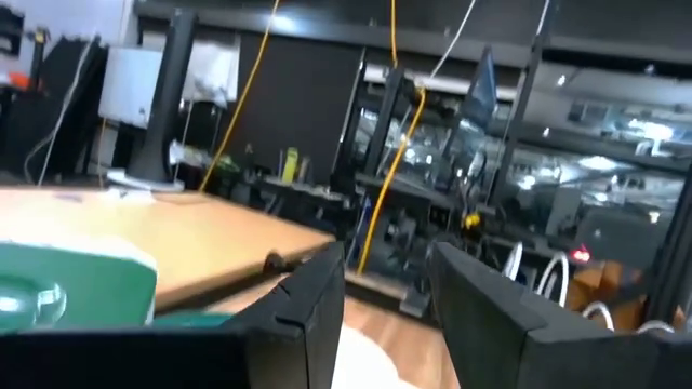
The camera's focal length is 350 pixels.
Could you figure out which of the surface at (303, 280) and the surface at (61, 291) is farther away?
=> surface at (61, 291)
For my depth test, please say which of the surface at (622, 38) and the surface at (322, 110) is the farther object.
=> surface at (322, 110)
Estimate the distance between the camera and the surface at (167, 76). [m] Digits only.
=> 1.97
